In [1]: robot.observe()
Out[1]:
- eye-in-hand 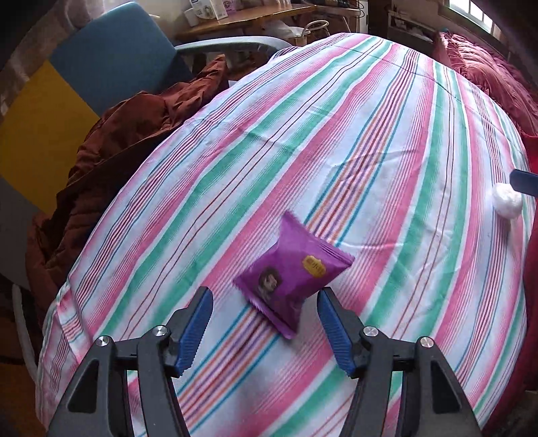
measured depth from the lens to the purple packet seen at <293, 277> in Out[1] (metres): 0.116
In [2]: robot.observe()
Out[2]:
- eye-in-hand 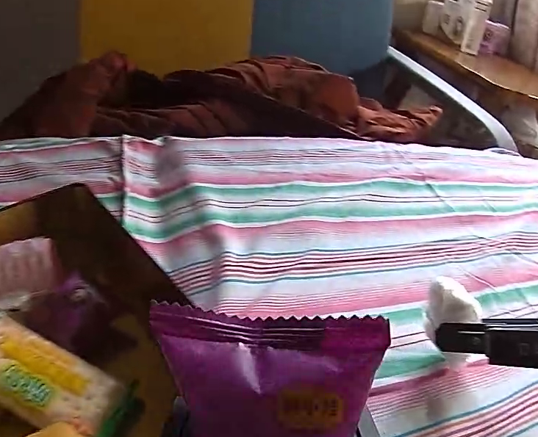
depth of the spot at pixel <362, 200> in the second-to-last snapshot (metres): 0.156
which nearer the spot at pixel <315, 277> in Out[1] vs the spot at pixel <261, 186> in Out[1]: spot at pixel <315, 277> in Out[1]
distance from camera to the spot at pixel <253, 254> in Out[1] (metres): 0.157
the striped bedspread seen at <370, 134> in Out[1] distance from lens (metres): 0.177
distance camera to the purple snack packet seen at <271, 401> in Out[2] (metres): 0.088
